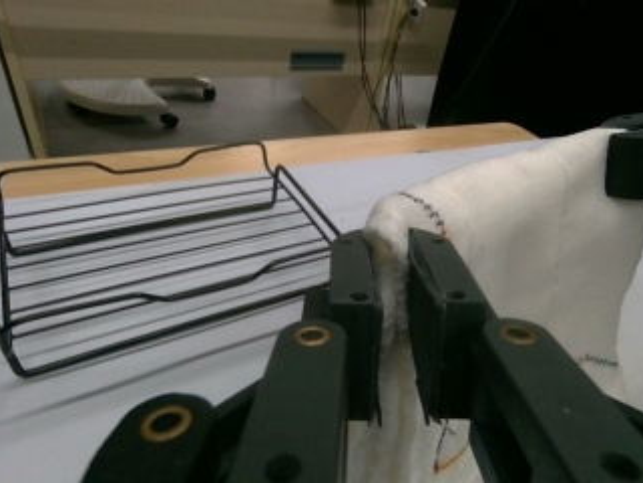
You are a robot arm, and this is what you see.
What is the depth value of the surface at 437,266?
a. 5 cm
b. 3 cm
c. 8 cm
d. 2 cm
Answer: c
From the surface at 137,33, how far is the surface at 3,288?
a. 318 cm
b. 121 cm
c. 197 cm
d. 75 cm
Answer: b
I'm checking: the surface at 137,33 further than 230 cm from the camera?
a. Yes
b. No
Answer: b
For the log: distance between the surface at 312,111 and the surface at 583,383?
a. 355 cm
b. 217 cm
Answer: b
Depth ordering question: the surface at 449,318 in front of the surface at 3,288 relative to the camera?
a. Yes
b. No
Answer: a
